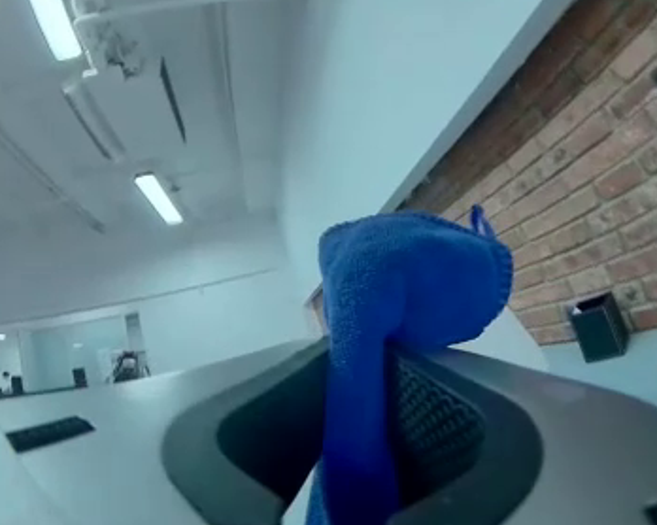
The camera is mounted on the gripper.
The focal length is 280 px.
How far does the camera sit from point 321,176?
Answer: 72.3 in.
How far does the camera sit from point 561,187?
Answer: 21.2 in.
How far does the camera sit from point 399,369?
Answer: 3.8 in.
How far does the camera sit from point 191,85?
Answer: 86.0 in.
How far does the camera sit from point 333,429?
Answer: 4.1 in.
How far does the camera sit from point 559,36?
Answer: 15.0 in.
